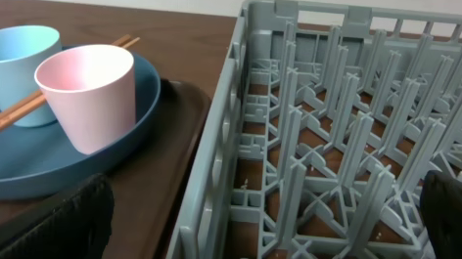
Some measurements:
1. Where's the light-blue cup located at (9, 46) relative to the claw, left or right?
Left.
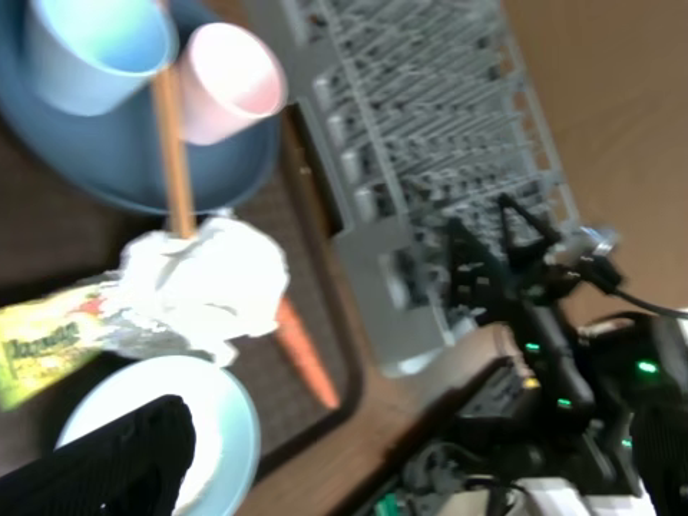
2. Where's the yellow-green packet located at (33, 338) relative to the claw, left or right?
Left.
